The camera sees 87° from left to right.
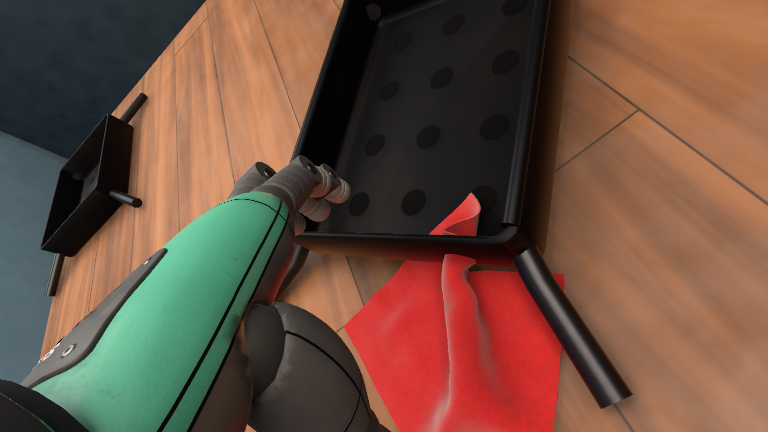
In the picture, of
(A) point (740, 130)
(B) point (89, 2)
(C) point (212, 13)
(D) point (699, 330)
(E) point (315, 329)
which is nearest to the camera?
(E) point (315, 329)

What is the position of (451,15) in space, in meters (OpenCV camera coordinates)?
(0.060, -0.180, 0.365)

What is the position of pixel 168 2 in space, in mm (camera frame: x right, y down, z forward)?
(-751, -744, 1419)

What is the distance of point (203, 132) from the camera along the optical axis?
0.60m

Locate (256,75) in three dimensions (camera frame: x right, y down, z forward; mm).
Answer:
(-178, -196, 570)

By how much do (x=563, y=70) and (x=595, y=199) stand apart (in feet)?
0.30

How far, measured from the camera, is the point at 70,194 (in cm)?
80.6

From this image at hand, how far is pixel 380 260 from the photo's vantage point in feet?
1.02

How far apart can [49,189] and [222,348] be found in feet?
6.25

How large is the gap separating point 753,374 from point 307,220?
290 millimetres

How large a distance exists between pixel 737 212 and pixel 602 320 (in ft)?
0.26

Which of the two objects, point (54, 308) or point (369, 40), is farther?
point (54, 308)

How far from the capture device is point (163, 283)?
0.09 metres

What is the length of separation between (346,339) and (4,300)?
1405 mm

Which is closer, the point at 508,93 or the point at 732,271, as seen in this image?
the point at 732,271

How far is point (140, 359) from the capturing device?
0.07 metres

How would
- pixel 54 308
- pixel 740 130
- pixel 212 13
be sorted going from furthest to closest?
1. pixel 212 13
2. pixel 54 308
3. pixel 740 130

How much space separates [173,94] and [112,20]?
0.96 metres

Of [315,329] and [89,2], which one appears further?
[89,2]

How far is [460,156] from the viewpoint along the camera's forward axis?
29.8 cm

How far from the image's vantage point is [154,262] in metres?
0.10

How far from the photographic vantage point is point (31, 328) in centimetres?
119.7

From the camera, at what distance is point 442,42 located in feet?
1.18
